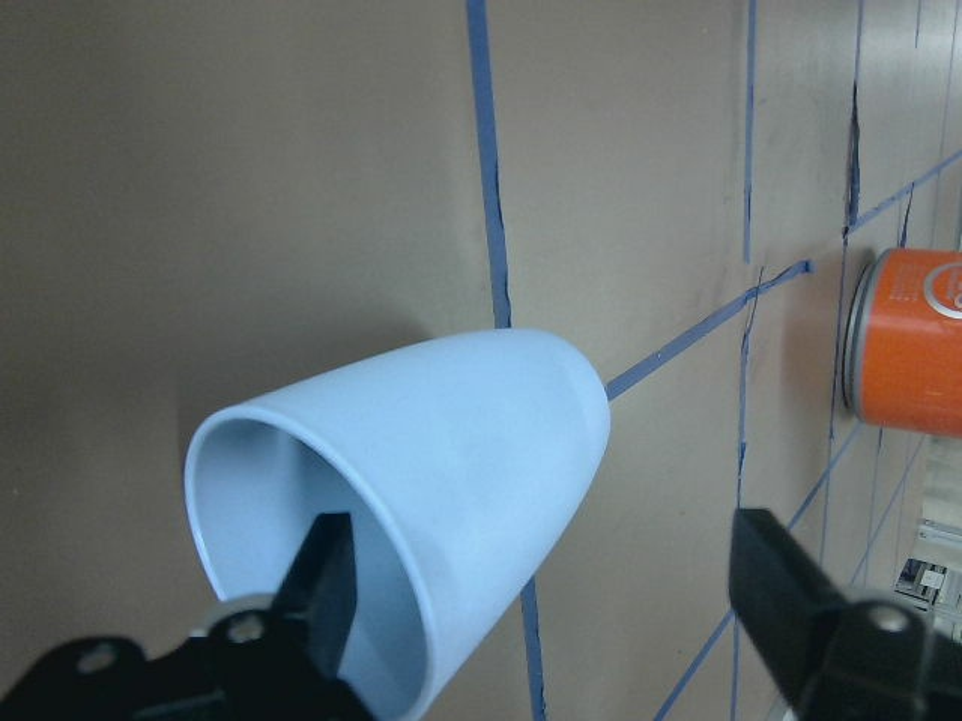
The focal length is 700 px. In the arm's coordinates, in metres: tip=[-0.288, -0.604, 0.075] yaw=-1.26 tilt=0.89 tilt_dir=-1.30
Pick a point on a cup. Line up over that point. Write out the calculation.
Cup: at (459, 443)
Where the gripper would land: (527, 522)
Offset right in the image: about -0.013 m
Offset up in the image: about 0.021 m
Image right, in the arm's axes = (cos(yaw), sin(yaw)) = (cos(-1.26), sin(-1.26)) = (0.306, -0.952)
Image up, in the arm's axes = (-sin(yaw), cos(yaw)) = (0.952, 0.306)
Move = offset right * image right + offset up * image up = -0.013 * (0.306, -0.952) + 0.021 * (0.952, 0.306) = (0.016, 0.019) m
Goal = tip + move = (-0.288, -0.604) + (0.016, 0.019) = (-0.272, -0.585) m
Length of the move = sqrt(0.016^2 + 0.019^2) = 0.025 m
Lined up already (within 0.02 m)? 0.025 >= 0.02, so no
